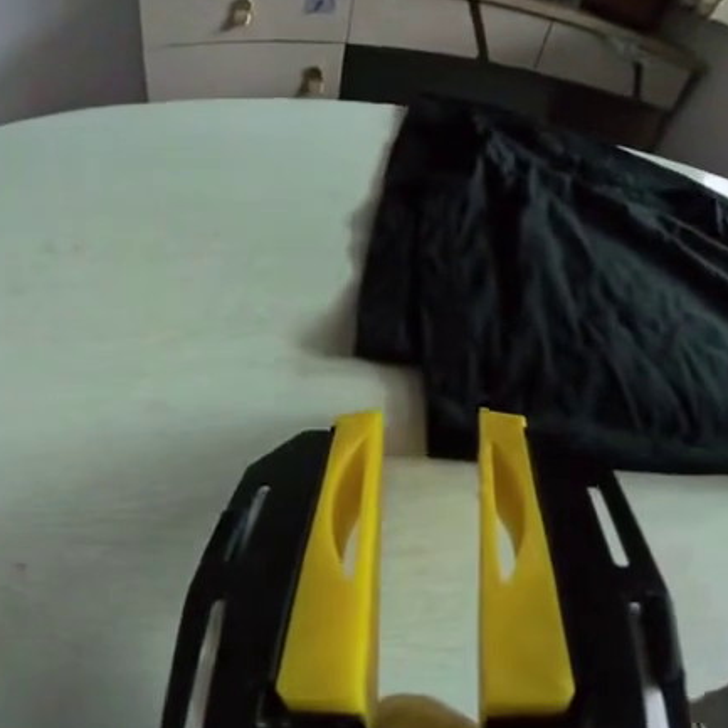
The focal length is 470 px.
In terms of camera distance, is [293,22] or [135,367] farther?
[293,22]

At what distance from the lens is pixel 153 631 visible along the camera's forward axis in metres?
0.17

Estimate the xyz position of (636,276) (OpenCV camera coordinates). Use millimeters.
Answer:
(198, -69, 307)

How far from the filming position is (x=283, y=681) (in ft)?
0.20

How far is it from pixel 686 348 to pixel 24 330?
0.43 metres

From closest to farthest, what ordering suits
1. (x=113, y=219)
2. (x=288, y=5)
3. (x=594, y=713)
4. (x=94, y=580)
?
(x=594, y=713) → (x=94, y=580) → (x=113, y=219) → (x=288, y=5)

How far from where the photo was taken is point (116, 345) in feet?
0.80

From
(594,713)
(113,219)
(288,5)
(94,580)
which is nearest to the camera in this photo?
(594,713)

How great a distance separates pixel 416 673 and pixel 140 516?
13.8cm

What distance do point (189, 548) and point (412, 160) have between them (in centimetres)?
30.8

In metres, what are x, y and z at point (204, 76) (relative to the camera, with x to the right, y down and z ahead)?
(-0.402, -0.688, 1.003)

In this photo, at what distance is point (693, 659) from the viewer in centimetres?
17.1

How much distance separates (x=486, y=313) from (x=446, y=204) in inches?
3.87

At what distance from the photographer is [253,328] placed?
25.5cm

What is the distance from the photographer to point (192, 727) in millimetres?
57

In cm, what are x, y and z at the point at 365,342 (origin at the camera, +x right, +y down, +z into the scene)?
(0.1, -1.2, 25.0)

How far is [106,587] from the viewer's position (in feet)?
0.57

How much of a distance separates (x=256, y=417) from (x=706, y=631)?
265 millimetres

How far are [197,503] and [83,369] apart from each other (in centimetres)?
10.3

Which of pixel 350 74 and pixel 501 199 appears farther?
pixel 350 74

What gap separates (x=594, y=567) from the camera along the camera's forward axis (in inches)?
2.78

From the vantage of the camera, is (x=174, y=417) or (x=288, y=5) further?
(x=288, y=5)

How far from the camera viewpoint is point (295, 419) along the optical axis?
22.7cm
